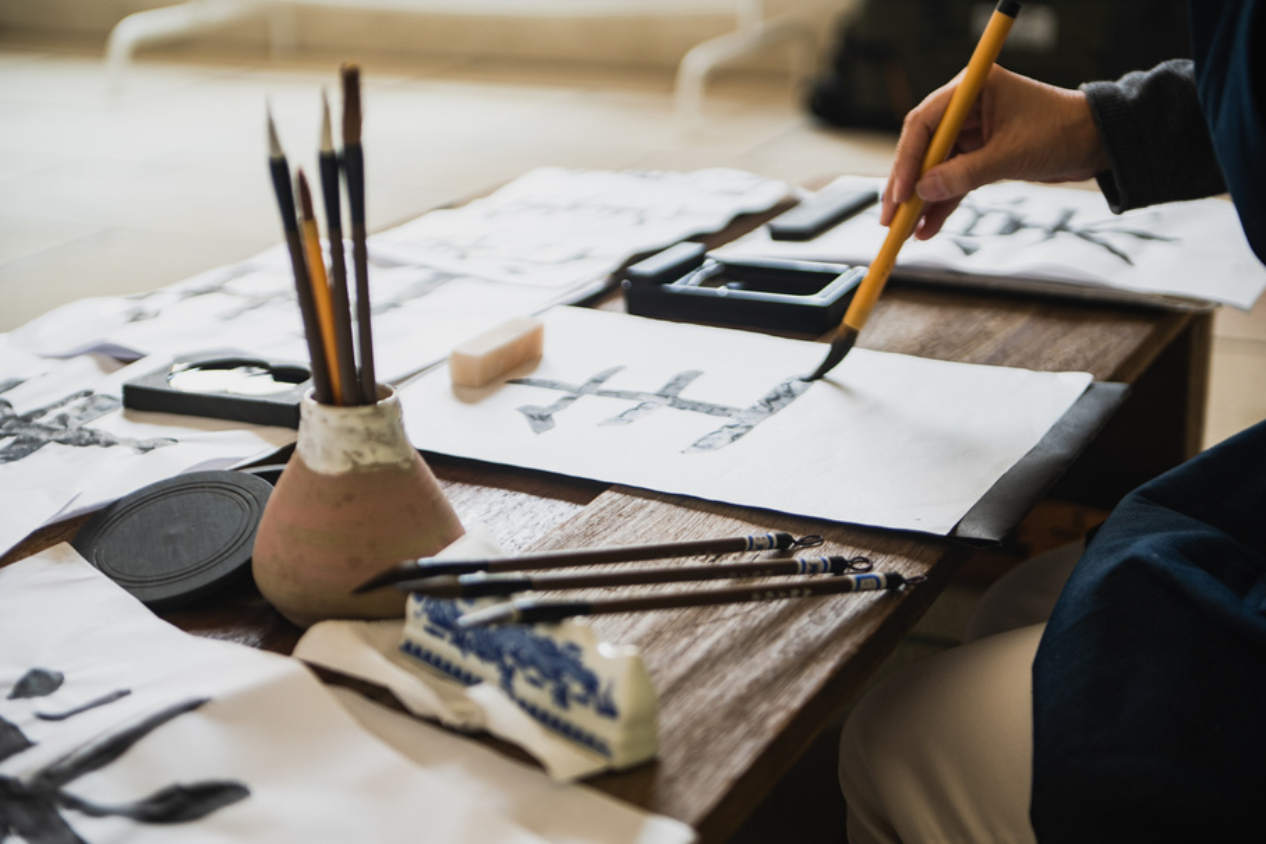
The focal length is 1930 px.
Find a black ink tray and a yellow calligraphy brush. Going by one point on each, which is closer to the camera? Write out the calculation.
Black ink tray: at (741, 289), depth ≈ 143.4 cm
Yellow calligraphy brush: at (318, 285), depth ≈ 91.9 cm
Depths: 91.9 < 143.4
Closer to the camera: yellow calligraphy brush
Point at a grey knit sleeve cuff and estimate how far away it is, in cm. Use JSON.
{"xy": [1153, 138], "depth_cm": 129.6}
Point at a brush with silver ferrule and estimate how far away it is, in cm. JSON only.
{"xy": [621, 576], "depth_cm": 89.9}
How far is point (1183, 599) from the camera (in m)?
0.98
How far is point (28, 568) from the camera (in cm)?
102.5
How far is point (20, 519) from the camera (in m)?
1.08
